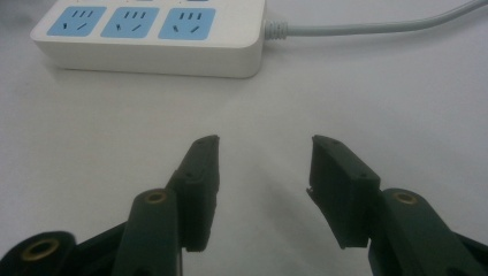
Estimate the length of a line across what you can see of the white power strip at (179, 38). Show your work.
Actual size ≈ 16.1 cm
Edges: (32, 38), (262, 38)
Size in the image = 262 - 32 = 230 px
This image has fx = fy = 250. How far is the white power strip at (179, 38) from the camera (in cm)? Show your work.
Depth = focal length · actual size / size in the image = 250 · 16.1 / 230 = 17.5 cm
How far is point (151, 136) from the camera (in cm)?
16.2
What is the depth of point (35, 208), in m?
0.14
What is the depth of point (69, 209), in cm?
14.1
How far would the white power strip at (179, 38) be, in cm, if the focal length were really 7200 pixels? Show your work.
Depth = focal length · actual size / size in the image = 7200 · 16.1 / 230 = 504.0 cm
